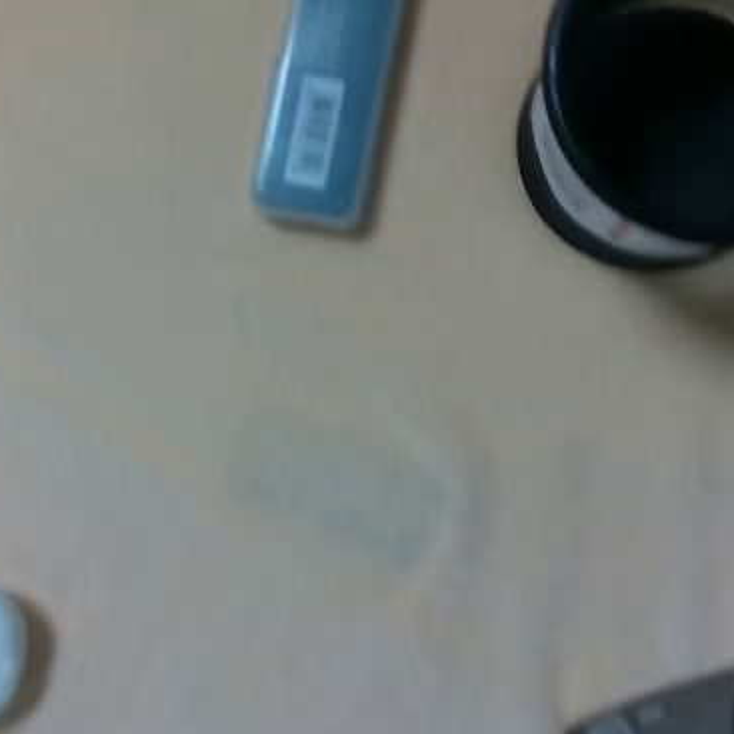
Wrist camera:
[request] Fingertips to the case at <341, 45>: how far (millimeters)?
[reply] 278
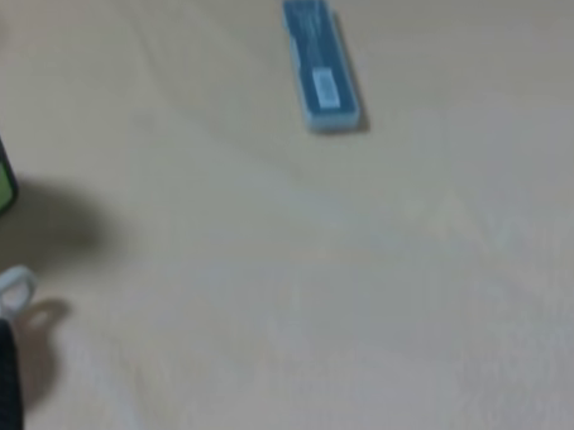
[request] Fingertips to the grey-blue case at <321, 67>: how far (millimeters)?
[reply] 406
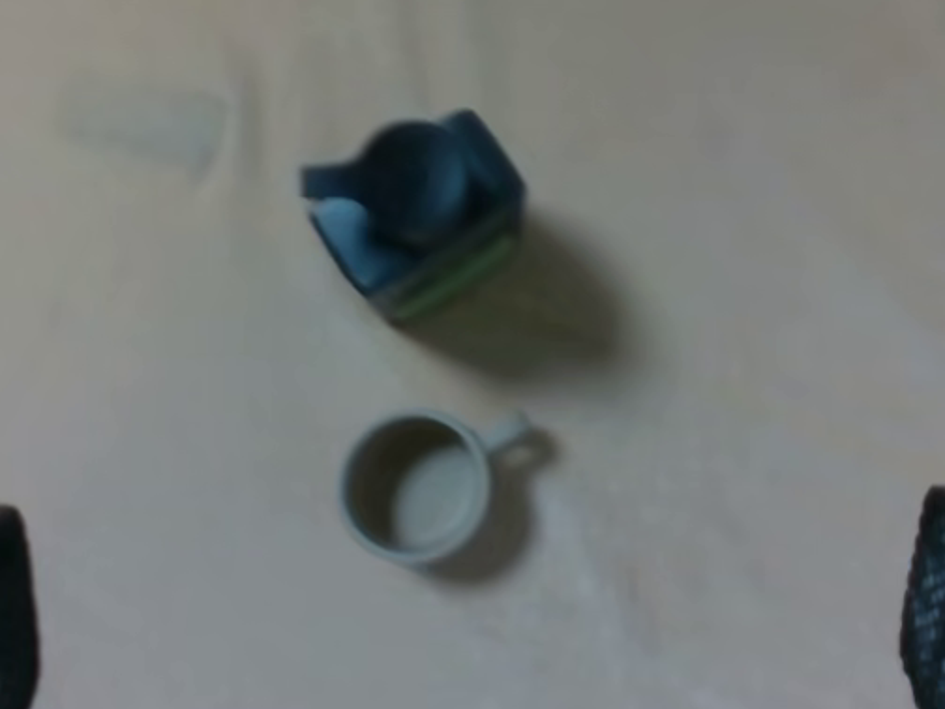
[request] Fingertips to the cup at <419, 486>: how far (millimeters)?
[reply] 316
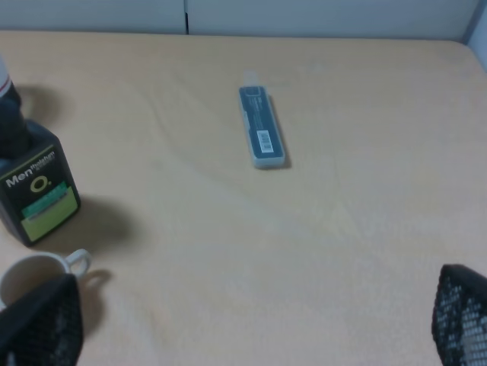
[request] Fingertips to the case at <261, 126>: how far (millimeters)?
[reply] 412
